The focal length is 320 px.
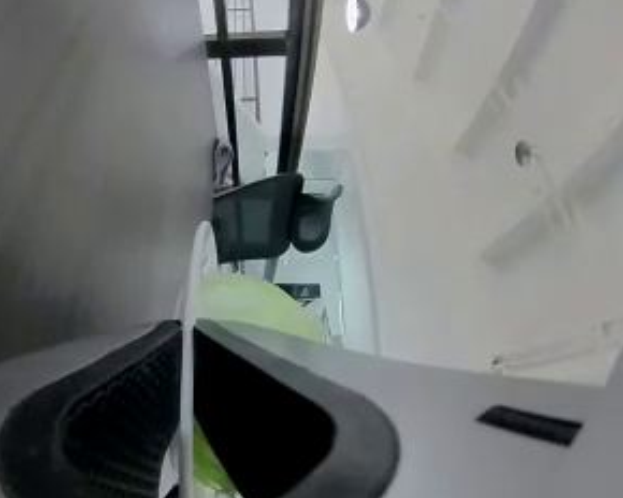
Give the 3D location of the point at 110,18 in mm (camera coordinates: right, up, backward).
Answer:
(-129, 157, -154)

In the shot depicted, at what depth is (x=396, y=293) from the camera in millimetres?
3731

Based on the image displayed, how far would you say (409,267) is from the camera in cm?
379.3

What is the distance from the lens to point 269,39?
67.3 cm

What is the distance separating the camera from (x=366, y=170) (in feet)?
13.471

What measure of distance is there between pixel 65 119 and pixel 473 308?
4023 mm

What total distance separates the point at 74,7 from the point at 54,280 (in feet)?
0.500

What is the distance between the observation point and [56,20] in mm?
98

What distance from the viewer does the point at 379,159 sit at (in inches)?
162.96

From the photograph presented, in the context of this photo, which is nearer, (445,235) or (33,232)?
(33,232)

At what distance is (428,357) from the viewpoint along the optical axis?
11.597ft

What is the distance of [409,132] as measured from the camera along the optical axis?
4.216 metres

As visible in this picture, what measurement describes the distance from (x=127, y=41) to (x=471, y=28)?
428.7cm

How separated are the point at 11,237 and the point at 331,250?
4529mm

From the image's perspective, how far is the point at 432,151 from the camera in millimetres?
4136

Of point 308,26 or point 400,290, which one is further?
point 400,290

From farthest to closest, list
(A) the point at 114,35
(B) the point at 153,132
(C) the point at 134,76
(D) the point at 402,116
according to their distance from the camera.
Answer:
(D) the point at 402,116, (B) the point at 153,132, (C) the point at 134,76, (A) the point at 114,35

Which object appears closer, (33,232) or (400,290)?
(33,232)

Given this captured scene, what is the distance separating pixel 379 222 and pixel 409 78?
2198 millimetres

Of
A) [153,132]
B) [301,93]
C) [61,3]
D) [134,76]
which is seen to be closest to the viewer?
[61,3]

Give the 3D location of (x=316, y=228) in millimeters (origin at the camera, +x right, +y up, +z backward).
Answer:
(20, 69, -1170)

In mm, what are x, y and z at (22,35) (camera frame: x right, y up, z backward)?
(-114, 85, -77)

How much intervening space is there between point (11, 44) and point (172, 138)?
28.9cm
